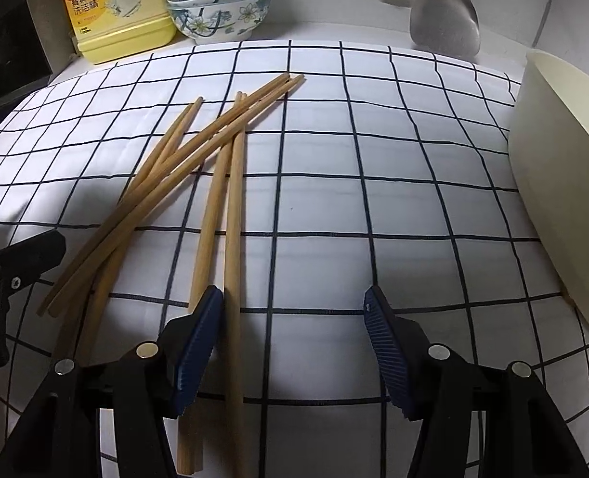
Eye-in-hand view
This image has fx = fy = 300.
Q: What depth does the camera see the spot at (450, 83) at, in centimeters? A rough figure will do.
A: about 22 cm
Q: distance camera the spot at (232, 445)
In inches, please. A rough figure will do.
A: about 4 in
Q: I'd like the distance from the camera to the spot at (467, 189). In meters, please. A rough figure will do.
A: about 0.16 m
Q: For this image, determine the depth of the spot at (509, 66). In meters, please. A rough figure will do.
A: about 0.31 m
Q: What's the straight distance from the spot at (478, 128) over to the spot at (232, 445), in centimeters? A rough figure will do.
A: about 27 cm
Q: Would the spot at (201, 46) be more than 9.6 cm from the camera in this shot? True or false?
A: true
